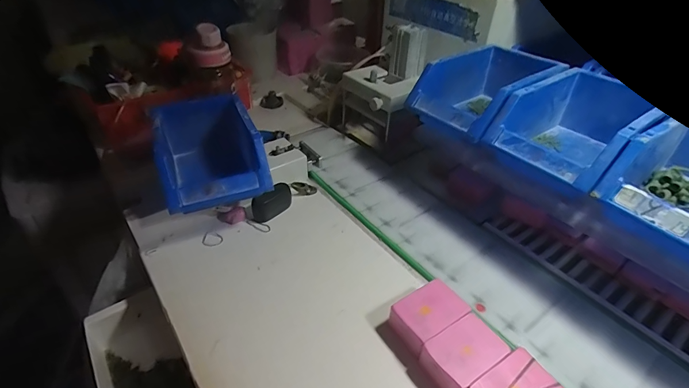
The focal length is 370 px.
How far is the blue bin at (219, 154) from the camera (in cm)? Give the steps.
Edges: (199, 98), (225, 205)
Physical span ≈ 14.8 cm
Span in pixels = √((225 - 199)² + (205 - 98)²) = 110 px
Depth = focal length × physical span / span in pixels = 370 × 14.8 / 110 = 49.8 cm
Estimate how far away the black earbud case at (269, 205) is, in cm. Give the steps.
Edges: (252, 215), (290, 191)
Physical span ≈ 6.4 cm
Span in pixels = √((290 - 252)² + (215 - 191)²) = 45 px
Depth = focal length × physical span / span in pixels = 370 × 6.4 / 45 = 52.6 cm
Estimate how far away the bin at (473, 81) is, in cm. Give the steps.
Edges: (404, 105), (569, 66)
Physical span ≈ 23.0 cm
Span in pixels = √((569 - 404)² + (105 - 66)²) = 170 px
Depth = focal length × physical span / span in pixels = 370 × 23.0 / 170 = 50.1 cm
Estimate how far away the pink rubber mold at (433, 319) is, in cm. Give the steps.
Edges: (399, 335), (452, 290)
Physical span ≈ 7.1 cm
Span in pixels = √((452 - 399)² + (335 - 290)²) = 70 px
Depth = focal length × physical span / span in pixels = 370 × 7.1 / 70 = 37.5 cm
